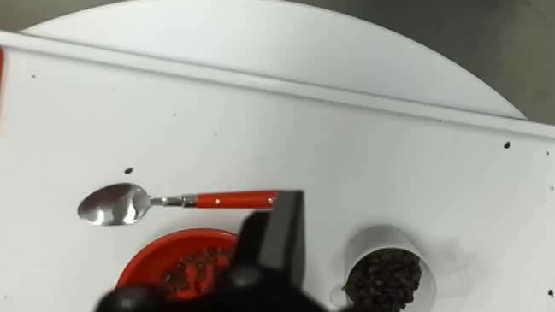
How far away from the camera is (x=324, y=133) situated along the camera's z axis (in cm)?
59.8

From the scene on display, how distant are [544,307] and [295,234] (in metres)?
0.584

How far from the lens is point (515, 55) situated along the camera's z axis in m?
1.324

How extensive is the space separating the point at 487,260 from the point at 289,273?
0.545 m

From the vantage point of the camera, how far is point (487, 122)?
0.575 m

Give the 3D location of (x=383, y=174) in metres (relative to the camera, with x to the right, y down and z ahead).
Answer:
(0.104, 0.018, 0.606)

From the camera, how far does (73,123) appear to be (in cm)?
61.1

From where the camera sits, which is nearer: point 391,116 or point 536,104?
point 391,116

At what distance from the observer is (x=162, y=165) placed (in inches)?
24.10

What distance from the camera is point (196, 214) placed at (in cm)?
62.4

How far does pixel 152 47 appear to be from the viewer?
59.1 centimetres

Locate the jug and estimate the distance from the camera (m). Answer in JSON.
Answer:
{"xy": [380, 240], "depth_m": 0.607}

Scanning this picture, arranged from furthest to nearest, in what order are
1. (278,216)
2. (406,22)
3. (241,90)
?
(406,22) → (241,90) → (278,216)

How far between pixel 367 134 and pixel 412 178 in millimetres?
63

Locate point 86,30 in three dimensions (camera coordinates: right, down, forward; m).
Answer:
(-0.171, -0.115, 0.596)

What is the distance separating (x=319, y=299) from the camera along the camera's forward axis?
0.633 meters

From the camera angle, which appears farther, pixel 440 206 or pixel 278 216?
pixel 440 206
